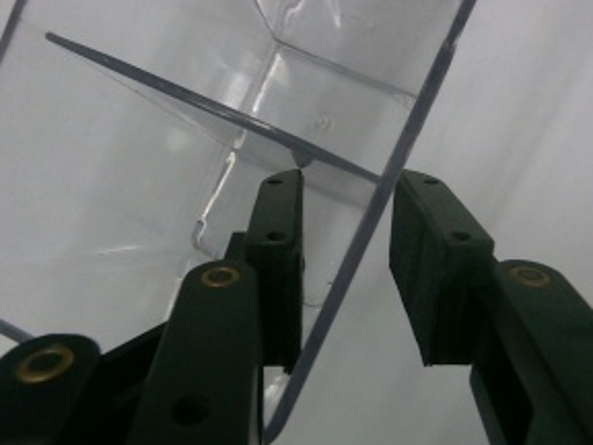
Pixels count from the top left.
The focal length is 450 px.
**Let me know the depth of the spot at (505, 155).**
15 cm

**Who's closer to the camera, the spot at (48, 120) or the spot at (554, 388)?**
the spot at (554, 388)

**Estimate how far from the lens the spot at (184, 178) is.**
18 cm

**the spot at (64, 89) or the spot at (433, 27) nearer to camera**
the spot at (433, 27)

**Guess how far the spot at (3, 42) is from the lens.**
19 cm

